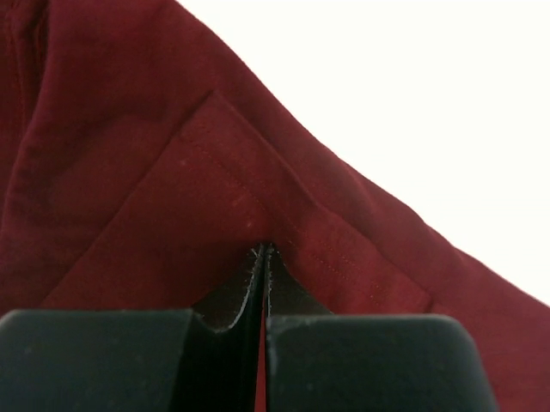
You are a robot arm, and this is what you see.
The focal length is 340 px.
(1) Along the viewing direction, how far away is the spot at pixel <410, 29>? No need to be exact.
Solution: 16 cm
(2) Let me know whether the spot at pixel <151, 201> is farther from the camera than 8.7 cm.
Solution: yep
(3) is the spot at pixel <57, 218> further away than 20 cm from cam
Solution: nope
